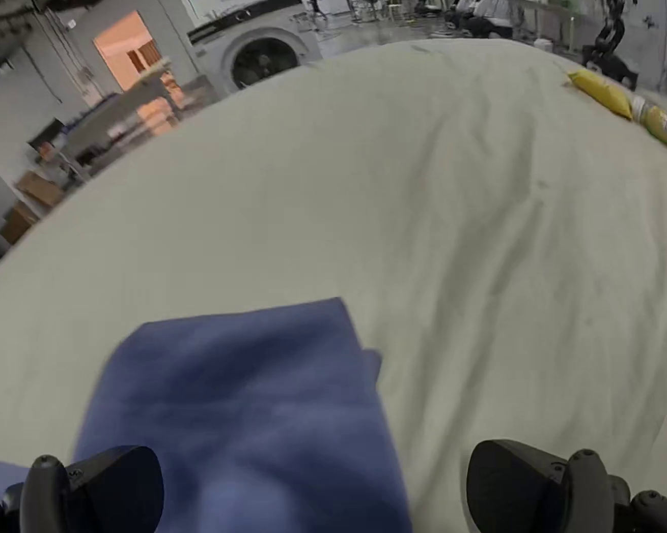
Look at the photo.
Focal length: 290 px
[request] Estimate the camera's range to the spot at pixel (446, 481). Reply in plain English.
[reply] The spot at pixel (446, 481) sits 0.086 meters from the camera.
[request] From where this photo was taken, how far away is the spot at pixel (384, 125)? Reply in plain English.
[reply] The distance between the camera and the spot at pixel (384, 125) comes out to 0.262 meters.
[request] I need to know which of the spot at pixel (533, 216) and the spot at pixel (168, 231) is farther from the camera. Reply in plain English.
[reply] Between the spot at pixel (533, 216) and the spot at pixel (168, 231), the more distant from the lens is the spot at pixel (168, 231).
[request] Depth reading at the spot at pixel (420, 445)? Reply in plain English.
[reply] The spot at pixel (420, 445) sits 0.098 meters from the camera.
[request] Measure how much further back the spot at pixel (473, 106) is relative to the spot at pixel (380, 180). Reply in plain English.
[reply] The offset in depth of the spot at pixel (473, 106) relative to the spot at pixel (380, 180) is 0.055 meters.
